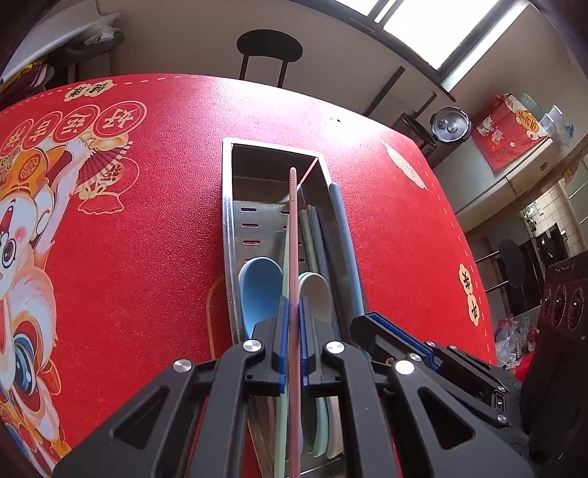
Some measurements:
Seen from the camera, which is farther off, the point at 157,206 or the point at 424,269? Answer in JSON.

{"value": "point at 424,269"}

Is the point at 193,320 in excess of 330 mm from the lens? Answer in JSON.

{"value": false}

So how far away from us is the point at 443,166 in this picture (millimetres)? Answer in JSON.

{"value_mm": 1412}

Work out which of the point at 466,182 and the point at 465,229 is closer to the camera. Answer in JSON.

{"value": "point at 466,182"}

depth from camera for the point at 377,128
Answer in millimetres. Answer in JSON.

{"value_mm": 417}

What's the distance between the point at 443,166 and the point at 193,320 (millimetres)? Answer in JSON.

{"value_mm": 1910}

